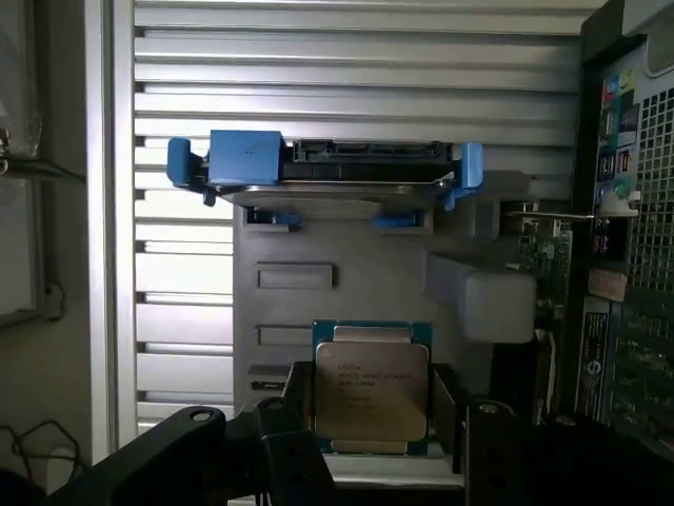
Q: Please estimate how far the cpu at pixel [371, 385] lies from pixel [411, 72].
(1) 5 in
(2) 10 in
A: 2
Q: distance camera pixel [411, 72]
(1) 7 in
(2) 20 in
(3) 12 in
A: 3
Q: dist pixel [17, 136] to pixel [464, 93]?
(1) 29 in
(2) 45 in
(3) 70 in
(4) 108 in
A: 2
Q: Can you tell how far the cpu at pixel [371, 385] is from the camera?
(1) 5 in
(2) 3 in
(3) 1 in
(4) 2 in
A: 1
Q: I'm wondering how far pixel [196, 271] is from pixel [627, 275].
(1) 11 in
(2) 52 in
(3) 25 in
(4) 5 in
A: 1
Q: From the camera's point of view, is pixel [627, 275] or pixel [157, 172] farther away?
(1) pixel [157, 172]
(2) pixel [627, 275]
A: 1
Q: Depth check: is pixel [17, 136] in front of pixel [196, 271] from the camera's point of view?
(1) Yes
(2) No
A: 2
